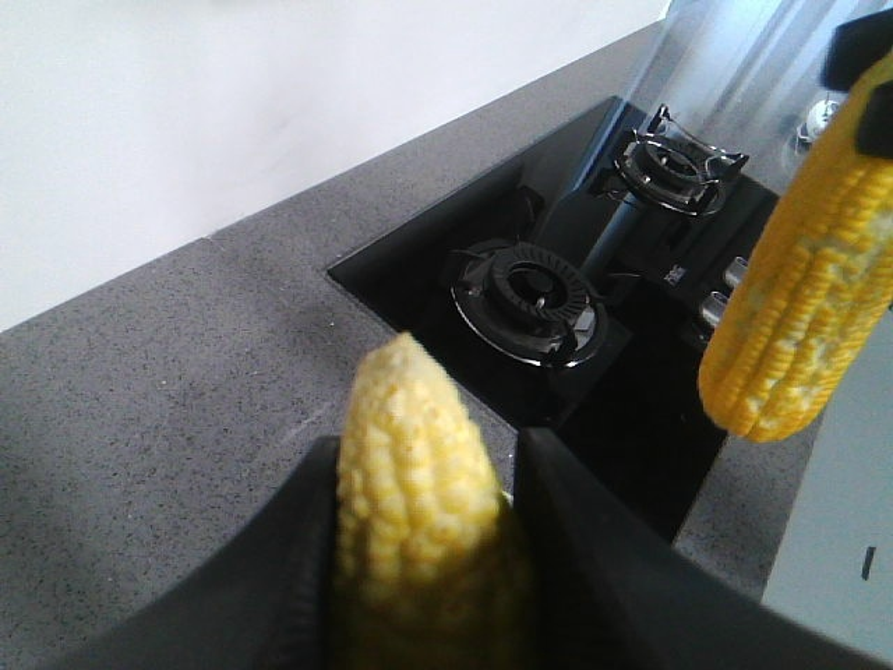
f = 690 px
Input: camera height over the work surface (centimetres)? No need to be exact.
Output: approximately 49 centimeters
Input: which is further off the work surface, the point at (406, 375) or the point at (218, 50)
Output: the point at (406, 375)
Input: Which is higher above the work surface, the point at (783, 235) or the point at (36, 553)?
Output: the point at (783, 235)
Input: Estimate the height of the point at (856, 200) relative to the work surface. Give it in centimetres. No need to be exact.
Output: approximately 39 centimeters
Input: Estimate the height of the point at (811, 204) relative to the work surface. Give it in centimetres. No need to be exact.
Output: approximately 38 centimeters
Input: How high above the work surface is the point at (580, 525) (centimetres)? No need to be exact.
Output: approximately 41 centimeters
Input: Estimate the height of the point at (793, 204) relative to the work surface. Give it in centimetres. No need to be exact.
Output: approximately 37 centimeters
